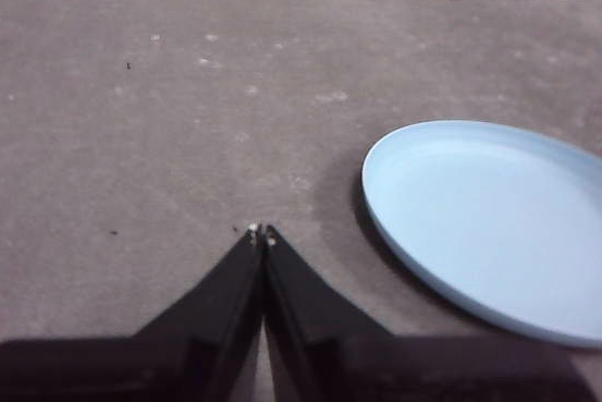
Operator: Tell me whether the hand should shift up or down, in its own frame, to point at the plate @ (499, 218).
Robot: down
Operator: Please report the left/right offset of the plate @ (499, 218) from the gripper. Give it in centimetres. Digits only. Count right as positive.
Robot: 16.0
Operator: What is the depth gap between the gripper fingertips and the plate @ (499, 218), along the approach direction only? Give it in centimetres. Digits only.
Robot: 18.2
